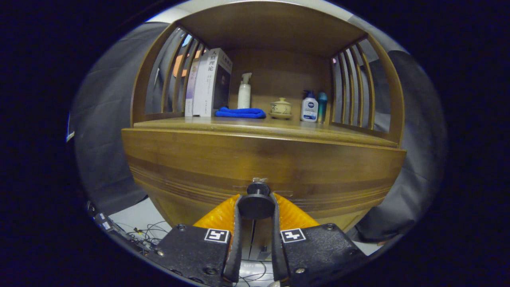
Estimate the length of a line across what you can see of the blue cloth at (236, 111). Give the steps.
Real size: about 14.0 cm
Edges: (216, 111), (265, 113)
Size in the image = sqrt((265 - 216)^2 + (113 - 111)^2) = 49 px
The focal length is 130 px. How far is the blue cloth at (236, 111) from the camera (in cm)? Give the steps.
Distance = focal length * real size / size in the image = 130 * 14.0 / 49 = 37.1 cm
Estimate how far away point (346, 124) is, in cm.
35.1
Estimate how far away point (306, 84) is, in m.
0.451
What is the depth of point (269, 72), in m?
0.447
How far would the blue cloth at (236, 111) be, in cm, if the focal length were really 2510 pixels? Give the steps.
Distance = focal length * real size / size in the image = 2510 * 14.0 / 49 = 717.1 cm
